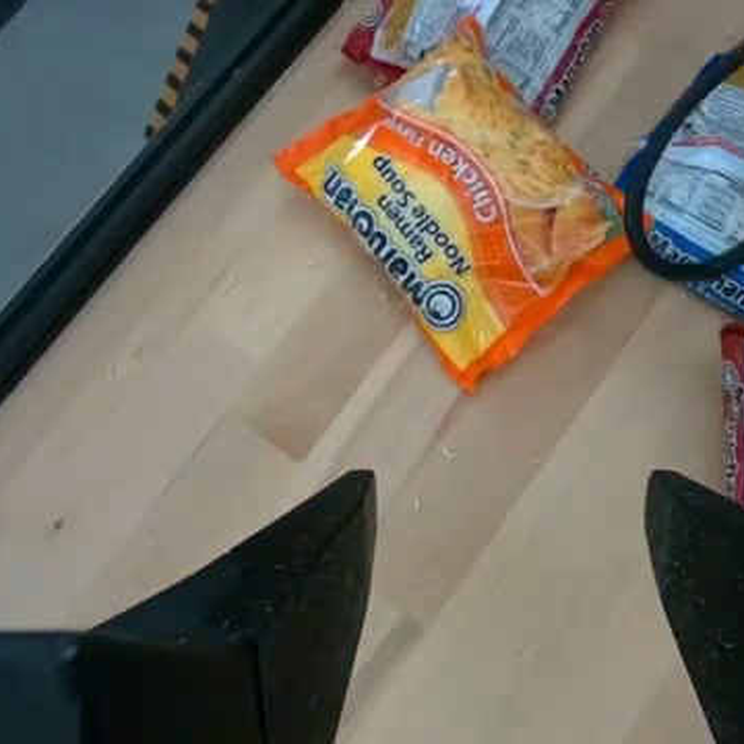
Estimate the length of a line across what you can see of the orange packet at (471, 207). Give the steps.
Real size: about 13.1 cm
Edge pixels: (378, 96), (556, 310)
Apparent size = sqrt((556 - 378)^2 + (310 - 96)^2) = 278 px
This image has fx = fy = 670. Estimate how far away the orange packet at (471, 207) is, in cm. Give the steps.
Depth = focal length * real size / apparent size = 670 * 13.1 / 278 = 31.6 cm
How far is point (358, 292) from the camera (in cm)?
34.4
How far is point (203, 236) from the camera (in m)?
0.356
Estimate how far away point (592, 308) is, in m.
0.333
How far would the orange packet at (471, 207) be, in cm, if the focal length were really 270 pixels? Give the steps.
Depth = focal length * real size / apparent size = 270 * 13.1 / 278 = 12.7 cm
